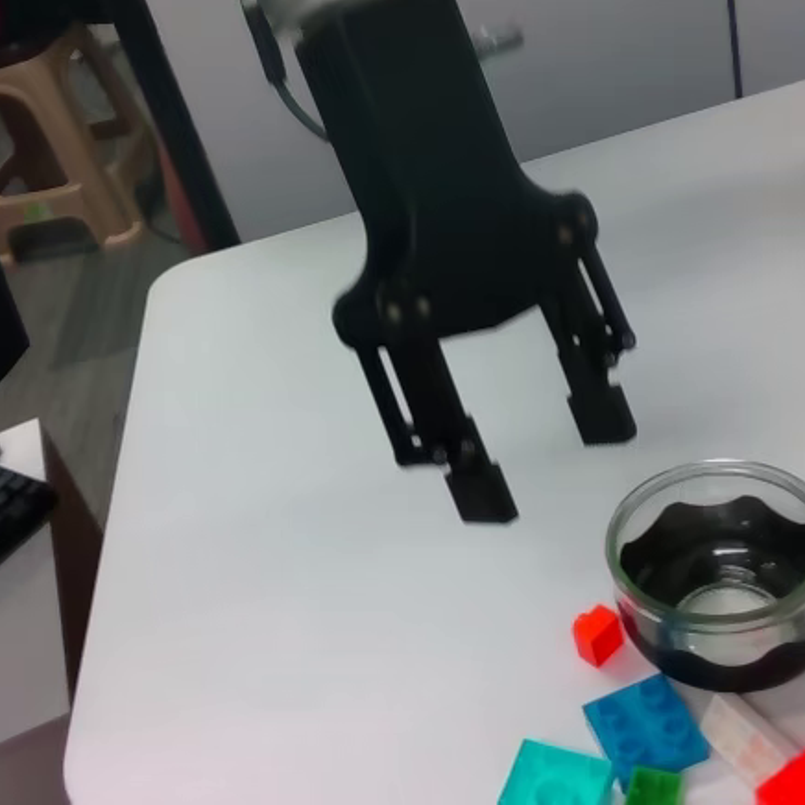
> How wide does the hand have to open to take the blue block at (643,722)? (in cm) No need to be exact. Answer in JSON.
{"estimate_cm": 3}
